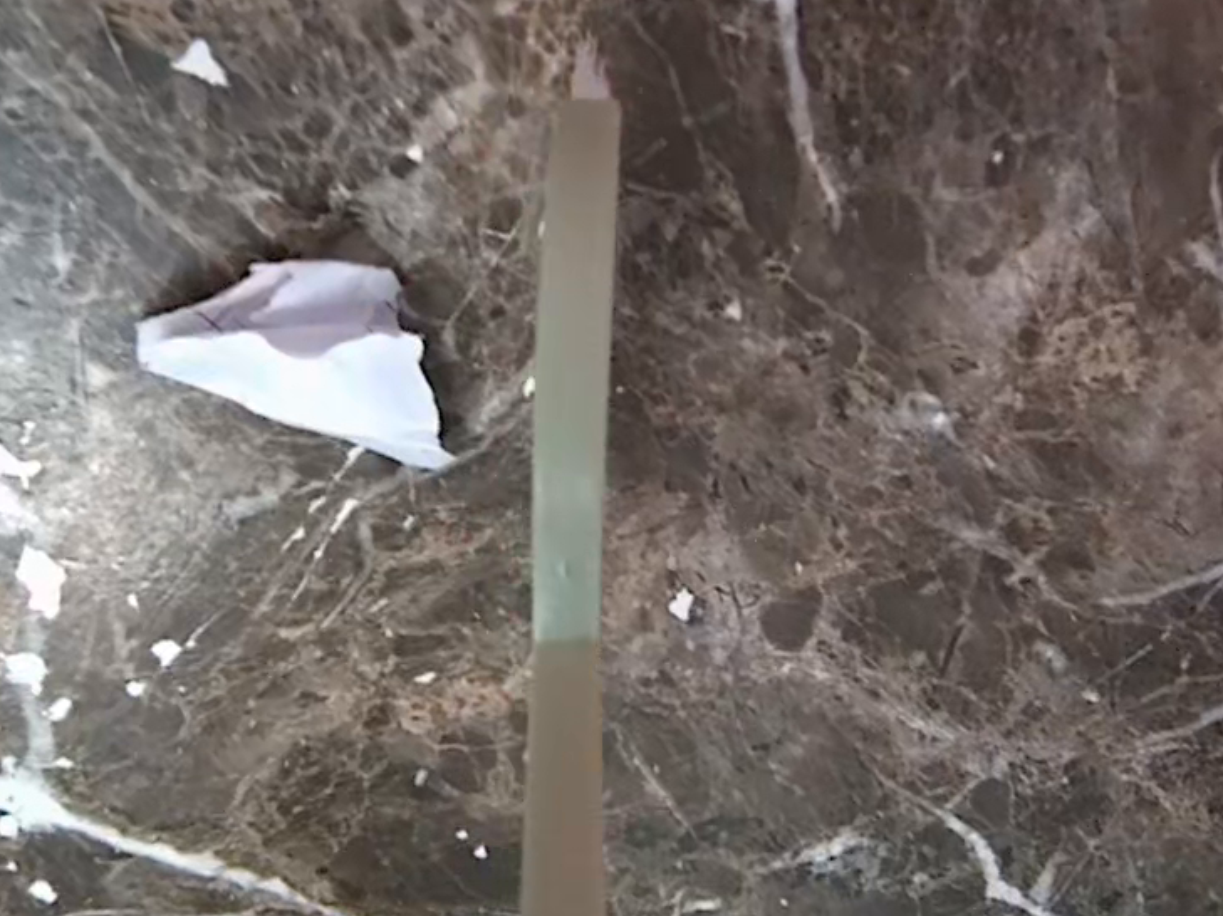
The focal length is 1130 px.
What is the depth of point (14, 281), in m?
0.20
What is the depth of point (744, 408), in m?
0.25
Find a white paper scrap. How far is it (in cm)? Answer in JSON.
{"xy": [304, 354], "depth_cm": 21.6}
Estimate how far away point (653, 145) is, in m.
0.21
